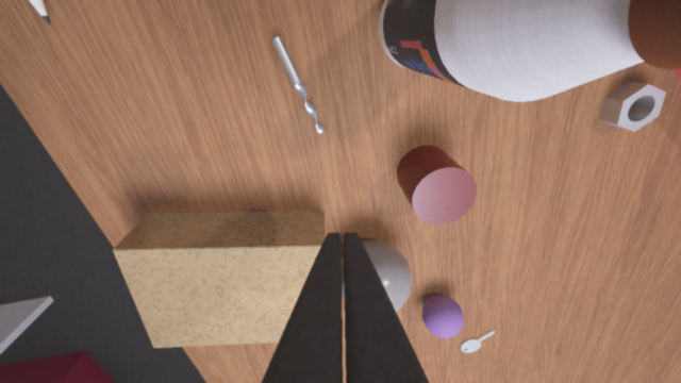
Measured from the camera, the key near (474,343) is 37.0 cm away.
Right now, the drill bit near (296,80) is 13.1 cm from the gripper tips.
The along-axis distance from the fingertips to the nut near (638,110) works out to 13.0 cm.
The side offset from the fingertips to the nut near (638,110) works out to 24.1 cm right.
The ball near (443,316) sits 21.8 cm from the gripper's fingertips.
